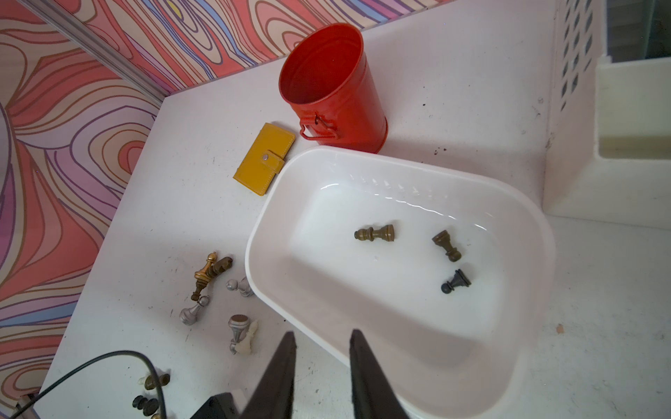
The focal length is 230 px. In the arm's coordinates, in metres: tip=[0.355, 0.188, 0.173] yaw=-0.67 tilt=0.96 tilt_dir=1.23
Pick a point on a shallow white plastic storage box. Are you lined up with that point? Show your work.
Shallow white plastic storage box: at (544, 246)
Going straight down, the gripper lands at: (394, 331)
Error right in the image ≈ 0.113 m
Error up in the image ≈ 0.050 m
Image right, in the arm's axes = (cos(yaw), sin(yaw)) = (cos(-0.67), sin(-0.67)) = (0.784, -0.621)
Image up, in the arm's axes = (-sin(yaw), cos(yaw)) = (0.621, 0.784)
Move = error right * image right + error up * image up = 0.113 * (0.784, -0.621) + 0.050 * (0.621, 0.784) = (0.120, -0.031) m
Goal = tip + move = (0.355, 0.188) + (0.120, -0.031) = (0.475, 0.157) m
Distance to move = sqrt(0.120^2 + (-0.031)^2) = 0.124 m
Lined up (within 0.02 m)? 0.124 >= 0.02, so no
